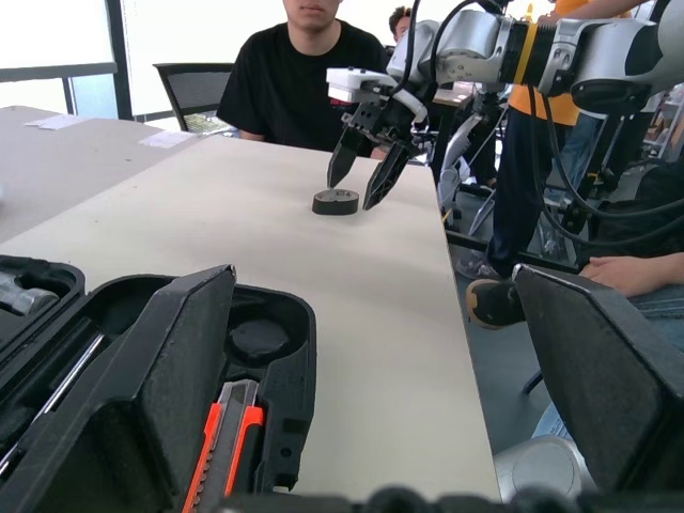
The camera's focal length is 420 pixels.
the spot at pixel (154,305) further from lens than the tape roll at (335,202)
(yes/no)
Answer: No
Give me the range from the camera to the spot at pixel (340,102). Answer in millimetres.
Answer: 429mm
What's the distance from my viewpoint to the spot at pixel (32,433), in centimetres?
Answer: 18.0cm
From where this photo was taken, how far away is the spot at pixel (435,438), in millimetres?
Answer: 230mm
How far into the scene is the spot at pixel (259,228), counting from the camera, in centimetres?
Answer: 43.9cm
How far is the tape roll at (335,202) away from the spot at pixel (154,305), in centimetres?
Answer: 41.6cm
